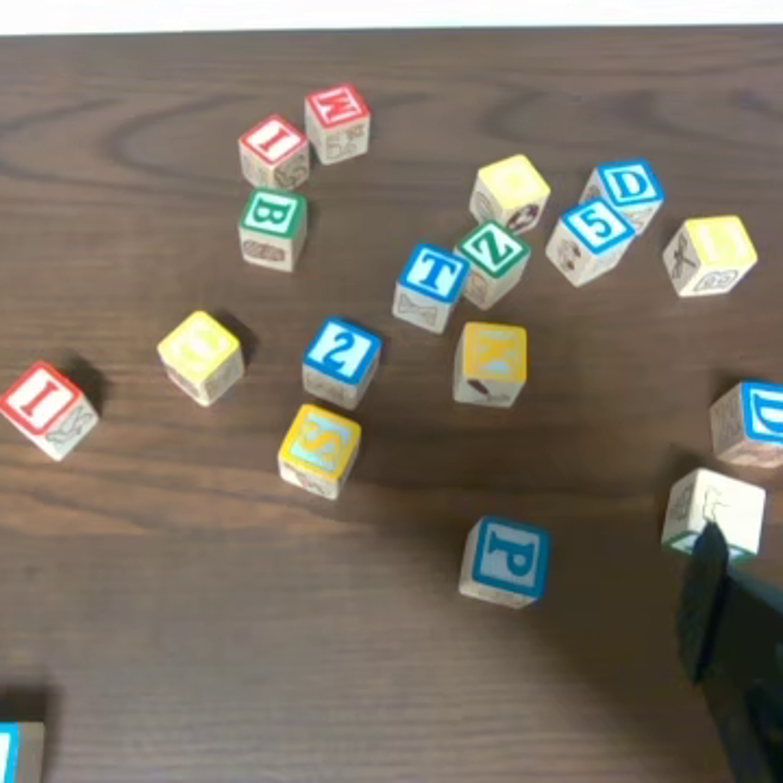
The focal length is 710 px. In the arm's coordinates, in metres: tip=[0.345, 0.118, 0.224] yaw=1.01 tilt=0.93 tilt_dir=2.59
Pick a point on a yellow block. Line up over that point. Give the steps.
Yellow block: at (199, 346)
Where the gripper would land: (324, 732)
Offset right in the image ≈ -0.061 m
Offset up in the image ≈ 0.167 m
Image right, in the arm's axes = (cos(yaw), sin(yaw)) = (cos(1.01), sin(1.01)) = (0.532, 0.847)
Image up, in the arm's axes = (-sin(yaw), cos(yaw)) = (-0.847, 0.532)
Move = offset right × image right + offset up × image up = -0.061 × (0.532, 0.847) + 0.167 × (-0.847, 0.532) = (-0.174, 0.037) m
New position = tip + move = (0.345, 0.118) + (-0.174, 0.037) = (0.171, 0.155) m
Distance to move = √((-0.174)² + 0.037²) = 0.178 m
Already lined up (within 0.02 m)? 0.178 ≥ 0.02, so no
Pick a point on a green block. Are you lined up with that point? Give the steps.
Green block: at (275, 207)
Where the gripper would land: (324, 732)
Offset right in the image ≈ -0.027 m
Offset up in the image ≈ 0.253 m
Image right, in the arm's axes = (cos(yaw), sin(yaw)) = (cos(1.01), sin(1.01)) = (0.532, 0.847)
Image up, in the arm's axes = (-sin(yaw), cos(yaw)) = (-0.847, 0.532)
Move = offset right × image right + offset up × image up = -0.027 × (0.532, 0.847) + 0.253 × (-0.847, 0.532) = (-0.229, 0.112) m
New position = tip + move = (0.345, 0.118) + (-0.229, 0.112) = (0.116, 0.230) m
Distance to move = √((-0.229)² + 0.112²) = 0.255 m
Lined up (within 0.02 m)? 0.255 ≥ 0.02, so no
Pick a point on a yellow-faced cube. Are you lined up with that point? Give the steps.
Yellow-faced cube: at (710, 253)
Where the gripper would land: (324, 732)
Offset right in the image ≈ 0.203 m
Offset up in the image ≈ 0.226 m
Image right, in the arm's axes = (cos(yaw), sin(yaw)) = (cos(1.01), sin(1.01)) = (0.532, 0.847)
Image up, in the arm's axes = (-sin(yaw), cos(yaw)) = (-0.847, 0.532)
Move = offset right × image right + offset up × image up = 0.203 × (0.532, 0.847) + 0.226 × (-0.847, 0.532) = (-0.083, 0.292) m
New position = tip + move = (0.345, 0.118) + (-0.083, 0.292) = (0.262, 0.410) m
Distance to move = √((-0.083)² + 0.292²) = 0.304 m
Lined up (within 0.02 m)? 0.304 ≥ 0.02, so no
